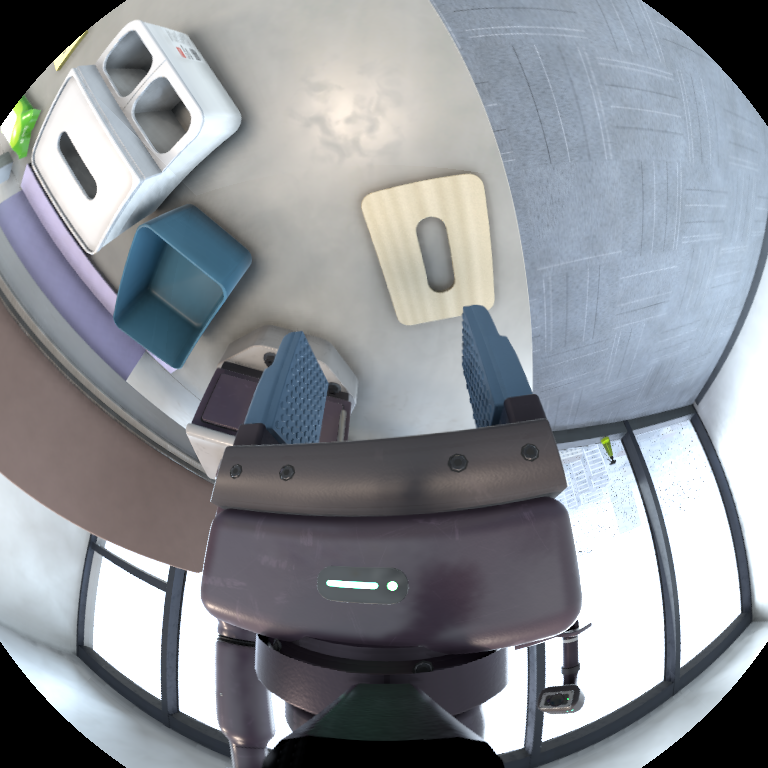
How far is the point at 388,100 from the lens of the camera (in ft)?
0.53

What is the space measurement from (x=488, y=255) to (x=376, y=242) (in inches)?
5.07

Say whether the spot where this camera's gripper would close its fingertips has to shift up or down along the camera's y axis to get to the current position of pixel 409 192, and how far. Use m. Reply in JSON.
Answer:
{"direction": "up", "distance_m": 0.175}

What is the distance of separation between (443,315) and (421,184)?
0.17 metres

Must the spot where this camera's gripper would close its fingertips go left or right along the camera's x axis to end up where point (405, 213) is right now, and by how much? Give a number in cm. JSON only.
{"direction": "right", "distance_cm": 2.1}

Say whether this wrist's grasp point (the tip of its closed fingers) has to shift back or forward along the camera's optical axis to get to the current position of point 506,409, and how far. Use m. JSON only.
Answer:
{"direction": "back", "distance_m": 0.056}

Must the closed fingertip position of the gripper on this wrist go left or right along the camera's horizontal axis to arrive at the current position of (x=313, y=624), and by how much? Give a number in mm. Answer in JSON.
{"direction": "left", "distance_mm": 16}

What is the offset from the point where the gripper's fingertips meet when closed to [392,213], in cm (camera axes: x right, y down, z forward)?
(0.7, -16.0, 12.1)

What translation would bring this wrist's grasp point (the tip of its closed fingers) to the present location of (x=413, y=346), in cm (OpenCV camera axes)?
(4.1, -3.8, 27.2)

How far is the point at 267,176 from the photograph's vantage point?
0.22 m

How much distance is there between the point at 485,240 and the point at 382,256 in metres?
0.12

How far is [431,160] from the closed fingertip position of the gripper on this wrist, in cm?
22.4

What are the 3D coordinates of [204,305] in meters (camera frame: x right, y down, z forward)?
(-0.259, -0.113, 0.333)

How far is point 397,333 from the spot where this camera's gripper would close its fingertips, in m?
0.26

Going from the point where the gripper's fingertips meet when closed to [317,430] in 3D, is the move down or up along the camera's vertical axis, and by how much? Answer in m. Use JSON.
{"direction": "down", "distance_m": 0.038}

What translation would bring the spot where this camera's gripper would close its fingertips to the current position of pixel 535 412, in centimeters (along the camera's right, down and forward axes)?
(4.1, 2.5, -6.0)

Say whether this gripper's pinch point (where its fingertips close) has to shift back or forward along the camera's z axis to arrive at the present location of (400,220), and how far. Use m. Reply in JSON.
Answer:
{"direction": "forward", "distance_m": 0.127}

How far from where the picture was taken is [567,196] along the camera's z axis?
0.75 meters

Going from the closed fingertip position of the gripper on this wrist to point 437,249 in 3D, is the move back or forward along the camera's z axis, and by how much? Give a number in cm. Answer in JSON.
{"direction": "forward", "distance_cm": 15.8}

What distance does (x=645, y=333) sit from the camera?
3.973ft
